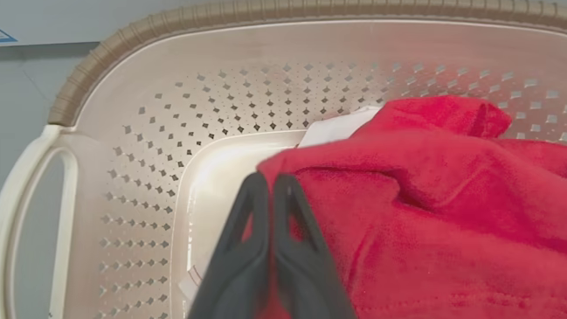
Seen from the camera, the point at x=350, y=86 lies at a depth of 7.7 in.
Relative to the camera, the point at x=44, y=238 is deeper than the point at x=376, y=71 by 3.1 in.
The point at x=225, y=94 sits 8.2 in from the camera.
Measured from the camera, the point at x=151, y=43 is 6.9 in away.
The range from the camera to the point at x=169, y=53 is 7.2 in.
